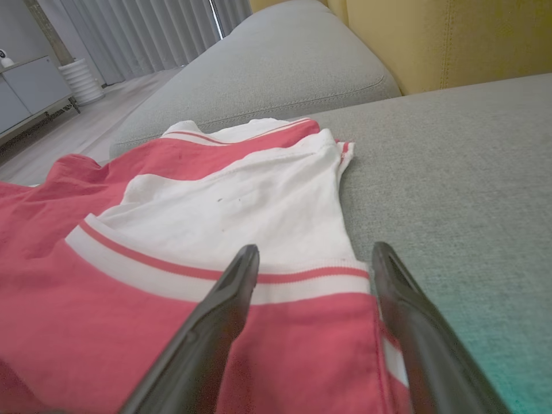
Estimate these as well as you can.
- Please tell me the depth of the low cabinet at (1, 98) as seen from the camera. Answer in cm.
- Looks like 218.0 centimeters.
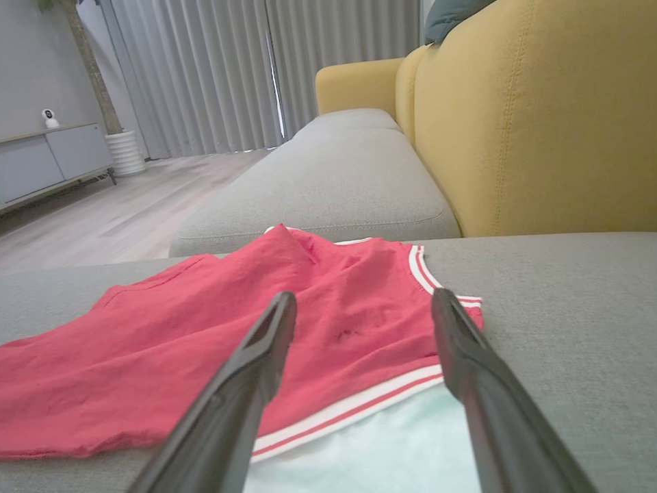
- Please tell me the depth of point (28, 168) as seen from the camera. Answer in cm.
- Looks like 227.1 centimeters.
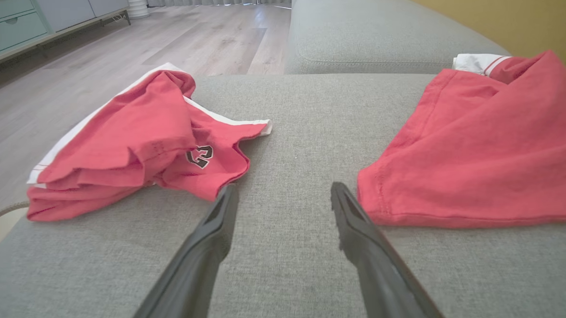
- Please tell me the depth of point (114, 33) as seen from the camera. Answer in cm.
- Looks like 221.3 centimeters.
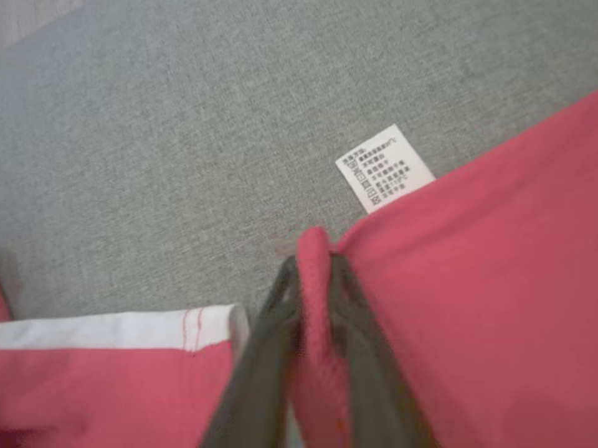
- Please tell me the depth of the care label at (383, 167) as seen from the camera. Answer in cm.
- Looks like 10.8 centimeters.
